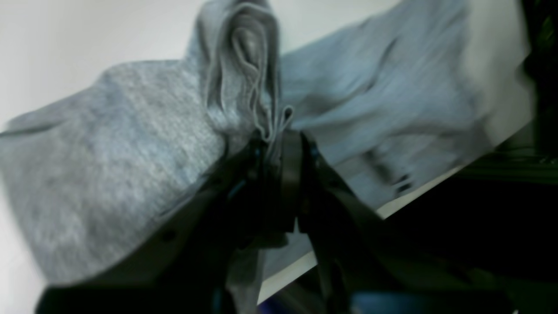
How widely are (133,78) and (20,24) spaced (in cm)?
6.2

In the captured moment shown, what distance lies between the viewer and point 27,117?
0.129m

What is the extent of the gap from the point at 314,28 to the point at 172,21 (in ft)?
0.357

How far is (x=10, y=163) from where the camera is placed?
121mm

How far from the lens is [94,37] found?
0.461 feet

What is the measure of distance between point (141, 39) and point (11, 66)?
6.7 centimetres

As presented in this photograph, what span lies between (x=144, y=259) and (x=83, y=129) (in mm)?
114

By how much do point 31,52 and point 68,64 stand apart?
17mm

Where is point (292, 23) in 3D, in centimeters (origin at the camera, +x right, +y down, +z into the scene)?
(0.7, -10.8, 18.9)

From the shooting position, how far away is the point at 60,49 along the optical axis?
133 mm

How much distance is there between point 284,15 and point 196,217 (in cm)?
17.9

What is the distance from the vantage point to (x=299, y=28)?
190 mm

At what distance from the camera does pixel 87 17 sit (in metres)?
0.139

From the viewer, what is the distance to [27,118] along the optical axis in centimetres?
12.9

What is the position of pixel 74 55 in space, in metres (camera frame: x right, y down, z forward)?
(-0.122, -0.061, 0.136)

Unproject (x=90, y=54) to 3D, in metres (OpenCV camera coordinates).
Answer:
(-0.116, -0.063, 0.140)

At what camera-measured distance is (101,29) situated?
142 millimetres

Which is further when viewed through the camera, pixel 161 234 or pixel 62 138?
pixel 62 138

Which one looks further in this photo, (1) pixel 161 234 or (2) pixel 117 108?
(2) pixel 117 108

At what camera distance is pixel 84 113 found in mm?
129
